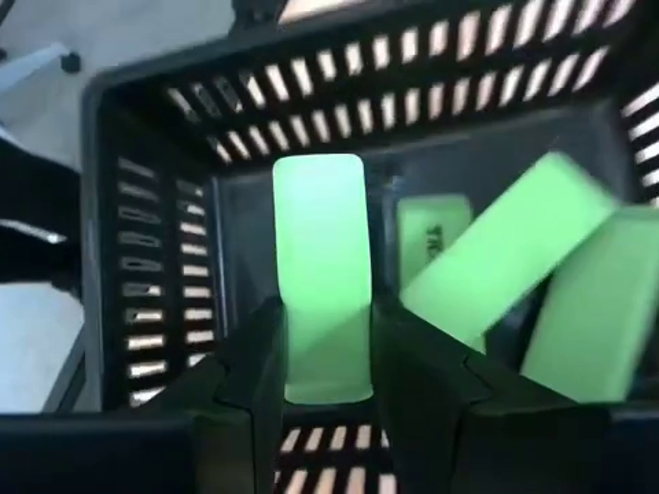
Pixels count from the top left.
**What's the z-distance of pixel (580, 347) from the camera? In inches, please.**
It's about 4.5 in away.

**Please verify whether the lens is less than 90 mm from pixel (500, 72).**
no

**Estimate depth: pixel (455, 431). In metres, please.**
Around 0.065 m.

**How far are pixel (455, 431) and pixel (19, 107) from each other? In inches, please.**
About 67.7 in apart.

